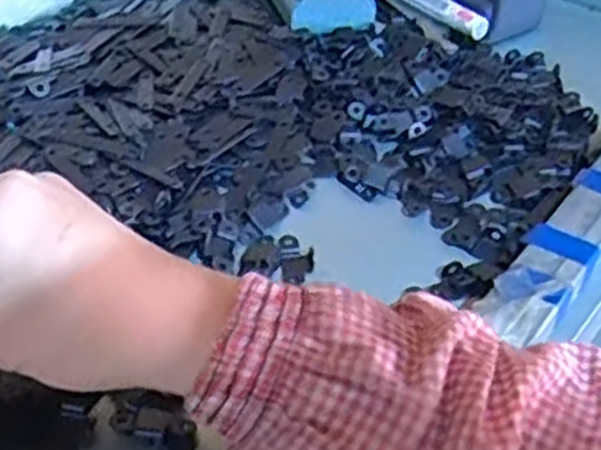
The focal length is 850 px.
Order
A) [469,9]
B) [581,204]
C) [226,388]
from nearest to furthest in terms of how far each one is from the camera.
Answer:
1. [226,388]
2. [581,204]
3. [469,9]

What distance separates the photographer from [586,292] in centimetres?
40.3

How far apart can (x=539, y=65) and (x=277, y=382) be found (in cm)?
35.9

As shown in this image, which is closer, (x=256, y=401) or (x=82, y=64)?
(x=256, y=401)

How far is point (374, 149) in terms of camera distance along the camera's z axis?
48.8cm

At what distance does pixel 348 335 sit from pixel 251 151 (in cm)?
21.8

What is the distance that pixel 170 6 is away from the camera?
587 mm

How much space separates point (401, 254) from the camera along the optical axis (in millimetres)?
429

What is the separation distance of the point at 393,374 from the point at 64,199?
0.12m

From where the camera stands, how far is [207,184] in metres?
0.46

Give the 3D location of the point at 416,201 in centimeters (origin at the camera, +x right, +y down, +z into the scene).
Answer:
(6.2, -1.3, 45.7)

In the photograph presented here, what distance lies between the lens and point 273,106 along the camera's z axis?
19.87 inches

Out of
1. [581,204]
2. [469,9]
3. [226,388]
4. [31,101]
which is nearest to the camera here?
[226,388]

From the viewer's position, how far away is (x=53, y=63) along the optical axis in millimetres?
514

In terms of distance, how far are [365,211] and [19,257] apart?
217 millimetres

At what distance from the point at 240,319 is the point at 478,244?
191 millimetres

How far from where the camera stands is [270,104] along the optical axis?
19.94 inches

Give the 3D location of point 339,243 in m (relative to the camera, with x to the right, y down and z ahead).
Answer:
(0.020, 0.009, 0.433)

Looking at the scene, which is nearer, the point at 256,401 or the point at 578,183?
the point at 256,401

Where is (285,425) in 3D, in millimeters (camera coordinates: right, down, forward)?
(-5, 64, 273)

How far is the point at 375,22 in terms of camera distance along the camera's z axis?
1.951 ft

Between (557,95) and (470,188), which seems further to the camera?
(557,95)

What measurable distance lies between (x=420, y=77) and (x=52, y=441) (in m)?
0.31
